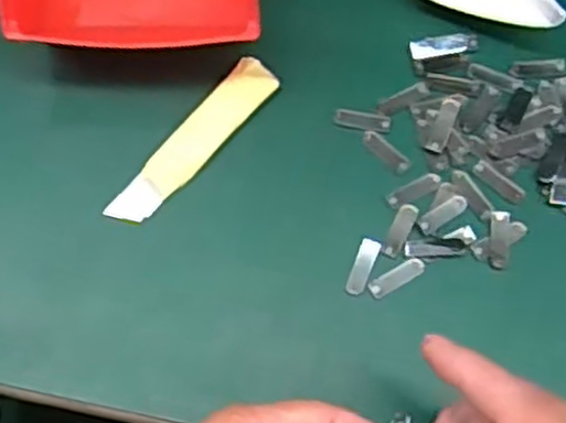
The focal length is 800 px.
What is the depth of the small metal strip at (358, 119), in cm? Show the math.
Edge pixels: (333, 116), (391, 125)
True size ≈ 2.9 cm
Size in the image = sqrt((391 - 333)^2 + (125 - 116)^2) = 59 px
Distance = focal length * true size / size in the image = 800 * 2.9 / 59 = 39.3 cm
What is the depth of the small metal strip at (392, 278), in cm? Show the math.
Edge pixels: (370, 293), (423, 261)
True size ≈ 2.9 cm
Size in the image = sqrt((423 - 370)^2 + (293 - 261)^2) = 62 px
Distance = focal length * true size / size in the image = 800 * 2.9 / 62 = 37.4 cm
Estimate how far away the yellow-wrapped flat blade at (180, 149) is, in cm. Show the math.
Edge pixels: (266, 67), (119, 219)
True size ≈ 10.4 cm
Size in the image = sqrt((266 - 119)^2 + (219 - 67)^2) = 211 px
Distance = focal length * true size / size in the image = 800 * 10.4 / 211 = 39.4 cm
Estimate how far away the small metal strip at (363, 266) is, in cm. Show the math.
Edge pixels: (373, 240), (351, 294)
True size ≈ 2.8 cm
Size in the image = sqrt((373 - 351)^2 + (294 - 240)^2) = 58 px
Distance = focal length * true size / size in the image = 800 * 2.8 / 58 = 38.6 cm
